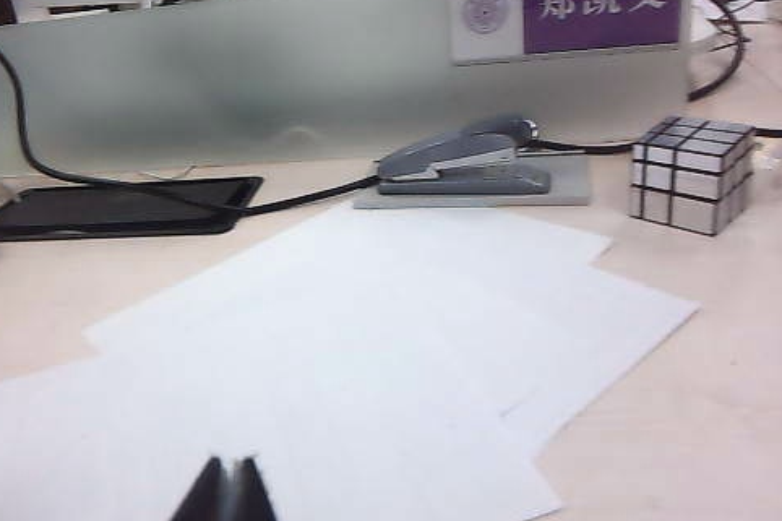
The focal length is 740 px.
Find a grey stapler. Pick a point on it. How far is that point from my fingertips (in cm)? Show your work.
Where the fingertips would meet: at (229, 468), depth ~ 9.6 cm
Grey stapler: at (471, 159), depth ~ 58.7 cm
Ahead = object depth - fingertip depth = 58.7 - 9.6 = 49.1 cm
Right of the fingertips ~ 14.7 cm
Down from the fingertips ~ -5.4 cm
Distance = sqrt(ahead**2 + right**2 + down**2) = sqrt(49.1**2 + 14.7**2 + (-5.4)**2) = 51.5 cm
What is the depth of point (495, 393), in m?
0.381
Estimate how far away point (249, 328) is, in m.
0.472
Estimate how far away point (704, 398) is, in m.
0.355
